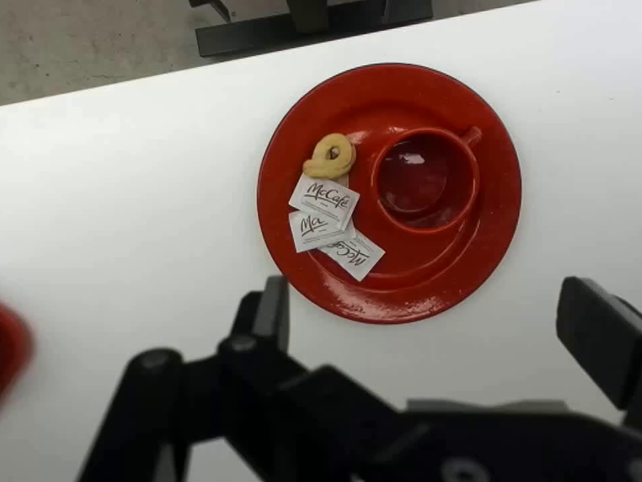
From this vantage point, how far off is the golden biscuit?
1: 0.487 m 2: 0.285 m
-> 1: 0.487 m
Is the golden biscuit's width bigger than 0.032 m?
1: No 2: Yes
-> 2: Yes
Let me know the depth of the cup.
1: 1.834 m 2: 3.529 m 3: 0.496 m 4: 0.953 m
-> 3: 0.496 m
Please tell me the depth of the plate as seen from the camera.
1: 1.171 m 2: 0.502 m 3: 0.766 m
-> 2: 0.502 m
